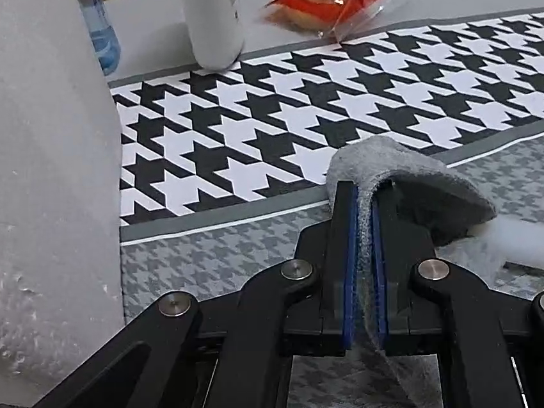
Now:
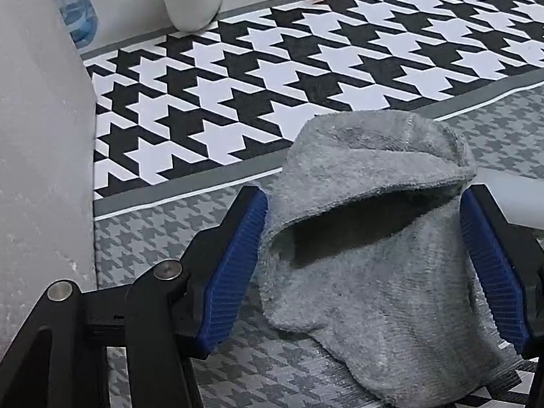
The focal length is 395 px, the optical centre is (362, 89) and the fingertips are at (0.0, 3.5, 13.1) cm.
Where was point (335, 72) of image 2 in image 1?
[353, 119]
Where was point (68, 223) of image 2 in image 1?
[100, 247]
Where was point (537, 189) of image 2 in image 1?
[537, 232]
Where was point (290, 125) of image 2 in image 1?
[311, 166]
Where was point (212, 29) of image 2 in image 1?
[235, 69]
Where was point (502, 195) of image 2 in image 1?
[505, 237]
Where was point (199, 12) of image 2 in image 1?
[224, 52]
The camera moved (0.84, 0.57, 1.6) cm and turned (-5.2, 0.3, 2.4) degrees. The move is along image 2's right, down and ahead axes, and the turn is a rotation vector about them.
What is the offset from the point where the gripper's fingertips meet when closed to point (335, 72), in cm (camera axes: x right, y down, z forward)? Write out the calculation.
In image 1: (353, 119)
Lens distortion: small
Corrected for the turn = (353, 119) rotated by (5.2, -0.3, -2.4) degrees = (351, 83)
Disparity in x = 351 − 335 = 16 px
Pixels from centre = 351 − 362 = -11 px
Depth = (focal length × move right − pixels from centre × move ahead) ÷ disparity = (395 × 0.84 − (-11) × 1.6) ÷ 16 = (331.8 − (-17.6)) ÷ 16 = 349.4 ÷ 16 = 21.8 cm
Right of the camera = (x − centre x) × depth ÷ focal length = (335 − 362) × 21.8 ÷ 395 = -1.5 cm
Down from the camera = (y − centre y) × depth ÷ focal length = (72 − 89) × 21.8 ÷ 395 = -0.9 cm
Offset = (right, down, depth) − fingertips = (-1.5, -0.9, 21.8) − (0.0, 3.5, 13.1) = (-1.5, -4.4, 8.7) cm
Between the fingers? no
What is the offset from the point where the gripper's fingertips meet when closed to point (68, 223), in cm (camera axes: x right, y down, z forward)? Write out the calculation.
In image 1: (100, 247)
Lens distortion: too large to triangulate
Depth by eye ≈ 11.5 cm
Right of the camera ≈ -11.4 cm
Down from the camera ≈ 5.2 cm
Offset = (right, down, depth) − fingertips = (-11.4, 5.2, 11.5) − (0.0, 3.5, 13.1) = (-11.4, 1.7, -1.6) cm
Between the fingers? no
